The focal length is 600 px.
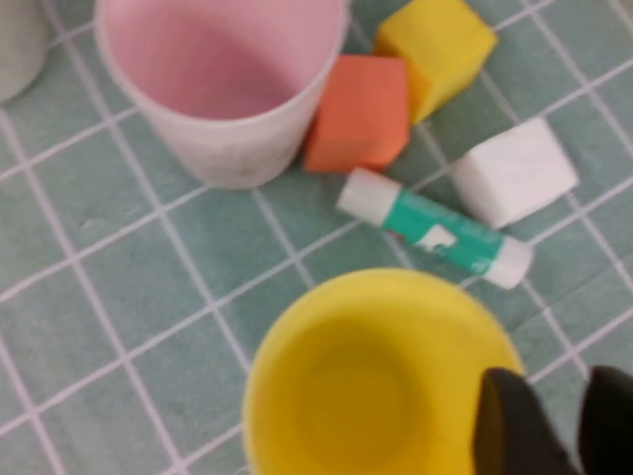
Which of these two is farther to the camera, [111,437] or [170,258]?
[170,258]

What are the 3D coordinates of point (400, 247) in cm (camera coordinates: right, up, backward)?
(4.2, -0.1, -27.4)

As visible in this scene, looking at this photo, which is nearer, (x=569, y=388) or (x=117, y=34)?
(x=117, y=34)

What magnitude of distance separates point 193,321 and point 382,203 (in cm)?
9.7

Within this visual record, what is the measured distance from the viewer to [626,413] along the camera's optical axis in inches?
3.92

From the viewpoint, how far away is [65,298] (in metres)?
0.257

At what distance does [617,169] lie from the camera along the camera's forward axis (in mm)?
295

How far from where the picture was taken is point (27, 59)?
0.268 meters

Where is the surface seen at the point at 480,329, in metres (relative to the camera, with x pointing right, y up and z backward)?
(0.053, -0.026, -0.187)

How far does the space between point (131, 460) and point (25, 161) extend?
0.139m

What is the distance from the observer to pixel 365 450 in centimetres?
24.5

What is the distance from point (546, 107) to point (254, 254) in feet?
0.537

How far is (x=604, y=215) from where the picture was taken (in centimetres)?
28.8

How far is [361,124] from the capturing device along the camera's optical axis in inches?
9.83

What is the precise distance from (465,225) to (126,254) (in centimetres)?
15.0

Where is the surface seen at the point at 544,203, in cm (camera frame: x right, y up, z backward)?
(10.5, 1.9, -26.8)

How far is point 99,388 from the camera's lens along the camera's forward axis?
0.249 meters

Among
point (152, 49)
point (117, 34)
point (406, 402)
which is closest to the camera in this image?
point (117, 34)

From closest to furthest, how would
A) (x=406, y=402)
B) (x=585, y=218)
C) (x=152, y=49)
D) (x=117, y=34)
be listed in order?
(x=117, y=34), (x=152, y=49), (x=406, y=402), (x=585, y=218)

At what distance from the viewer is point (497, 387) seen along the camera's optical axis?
0.101m

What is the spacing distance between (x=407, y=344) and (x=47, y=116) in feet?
0.628

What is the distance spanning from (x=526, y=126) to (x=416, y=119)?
5.0 centimetres

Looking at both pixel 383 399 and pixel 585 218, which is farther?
pixel 585 218
